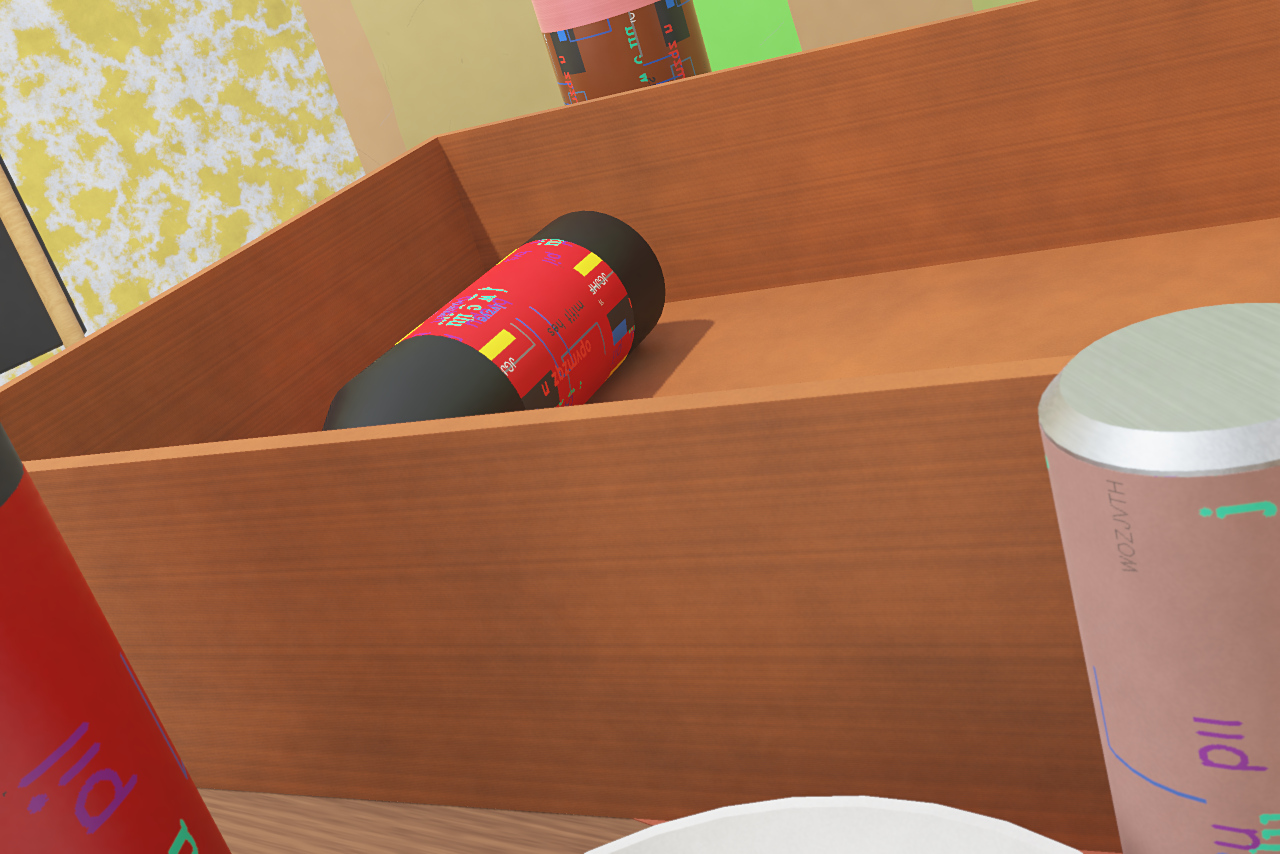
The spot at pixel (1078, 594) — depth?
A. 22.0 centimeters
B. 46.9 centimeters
A. 22.0 centimeters

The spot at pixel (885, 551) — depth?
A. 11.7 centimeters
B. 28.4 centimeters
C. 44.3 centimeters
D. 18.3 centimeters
B. 28.4 centimeters

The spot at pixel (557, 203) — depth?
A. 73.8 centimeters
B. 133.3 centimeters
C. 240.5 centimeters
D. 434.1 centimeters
A. 73.8 centimeters

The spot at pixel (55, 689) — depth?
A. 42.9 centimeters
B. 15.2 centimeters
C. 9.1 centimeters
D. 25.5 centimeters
D. 25.5 centimeters

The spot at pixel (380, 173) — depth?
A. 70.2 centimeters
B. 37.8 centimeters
A. 70.2 centimeters

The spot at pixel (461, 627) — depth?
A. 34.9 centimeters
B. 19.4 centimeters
A. 34.9 centimeters

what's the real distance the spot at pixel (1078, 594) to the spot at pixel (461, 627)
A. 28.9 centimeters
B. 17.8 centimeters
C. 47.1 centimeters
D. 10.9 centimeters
B. 17.8 centimeters

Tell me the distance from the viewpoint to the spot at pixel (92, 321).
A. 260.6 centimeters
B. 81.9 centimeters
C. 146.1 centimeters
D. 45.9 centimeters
A. 260.6 centimeters

